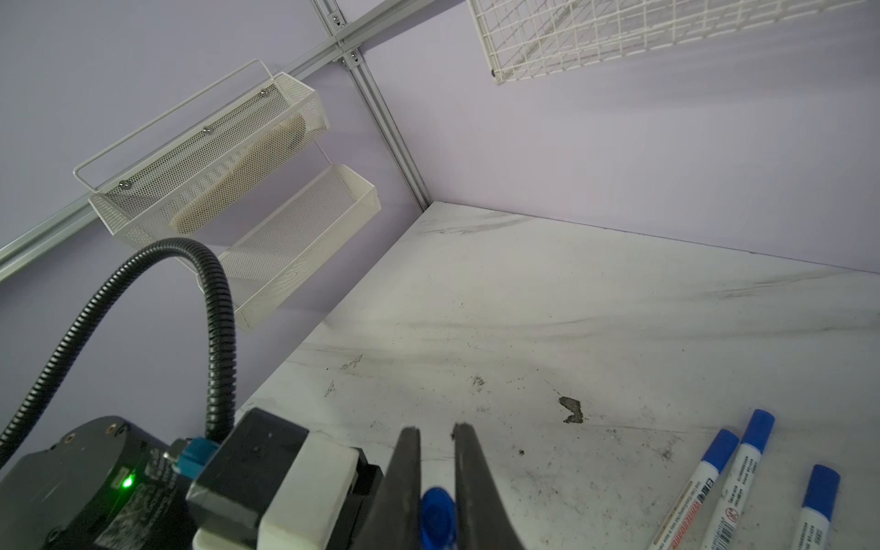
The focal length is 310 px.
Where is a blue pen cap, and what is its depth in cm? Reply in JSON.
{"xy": [756, 436], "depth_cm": 26.6}
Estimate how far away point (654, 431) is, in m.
0.307
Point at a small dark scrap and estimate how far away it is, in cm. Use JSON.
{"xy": [575, 419], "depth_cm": 34.5}
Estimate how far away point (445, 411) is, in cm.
42.0
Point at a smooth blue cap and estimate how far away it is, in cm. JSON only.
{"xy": [722, 448], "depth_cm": 27.1}
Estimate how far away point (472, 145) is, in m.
0.596
